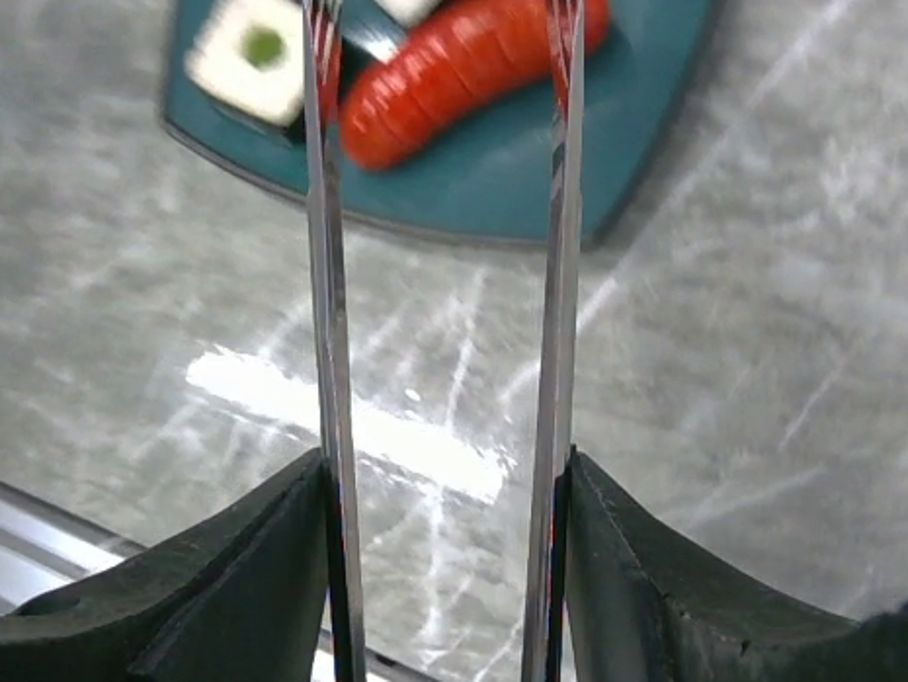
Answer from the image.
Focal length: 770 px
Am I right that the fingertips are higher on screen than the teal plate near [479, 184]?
No.
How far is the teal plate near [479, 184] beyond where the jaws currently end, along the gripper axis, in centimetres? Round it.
Moving straight along its axis, the tool tip reaches the level of the teal plate near [479, 184] after 13 centimetres.
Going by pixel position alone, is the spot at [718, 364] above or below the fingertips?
In the image, the spot at [718, 364] is above the fingertips.
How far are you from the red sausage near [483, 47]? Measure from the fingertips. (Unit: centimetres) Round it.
The separation between the fingertips and the red sausage near [483, 47] measures 15 centimetres.
